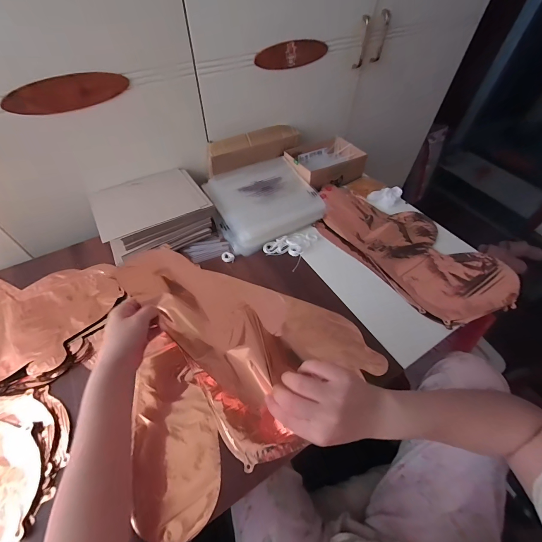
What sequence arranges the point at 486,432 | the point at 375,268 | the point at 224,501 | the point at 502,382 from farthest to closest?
1. the point at 375,268
2. the point at 502,382
3. the point at 224,501
4. the point at 486,432

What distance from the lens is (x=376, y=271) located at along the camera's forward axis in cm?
55.8

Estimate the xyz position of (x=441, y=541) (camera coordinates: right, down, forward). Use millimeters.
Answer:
(248, 393, 392)

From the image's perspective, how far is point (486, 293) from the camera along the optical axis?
528 mm

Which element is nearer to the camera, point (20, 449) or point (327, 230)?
point (20, 449)

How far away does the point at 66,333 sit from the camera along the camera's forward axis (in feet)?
1.49

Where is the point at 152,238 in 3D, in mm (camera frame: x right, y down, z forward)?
(-234, -64, 533)

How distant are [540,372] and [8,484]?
1220 millimetres

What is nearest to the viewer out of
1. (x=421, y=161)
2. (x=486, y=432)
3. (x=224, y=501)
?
(x=486, y=432)

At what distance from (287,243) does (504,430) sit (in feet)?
1.43

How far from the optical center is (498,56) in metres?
1.52

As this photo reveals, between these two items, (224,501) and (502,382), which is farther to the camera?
(502,382)

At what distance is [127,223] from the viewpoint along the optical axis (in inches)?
20.82

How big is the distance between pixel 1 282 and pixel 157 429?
1.425 ft

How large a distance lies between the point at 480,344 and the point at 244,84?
3.507 feet

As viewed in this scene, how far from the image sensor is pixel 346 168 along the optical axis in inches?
27.24

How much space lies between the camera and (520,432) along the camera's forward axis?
0.30 m

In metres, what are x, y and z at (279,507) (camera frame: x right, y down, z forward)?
(0.014, 0.399, 0.455)

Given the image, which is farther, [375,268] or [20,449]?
[375,268]

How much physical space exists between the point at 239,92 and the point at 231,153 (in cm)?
13.1

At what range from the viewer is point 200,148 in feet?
2.17

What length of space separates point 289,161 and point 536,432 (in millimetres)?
657

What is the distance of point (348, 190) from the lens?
686 millimetres
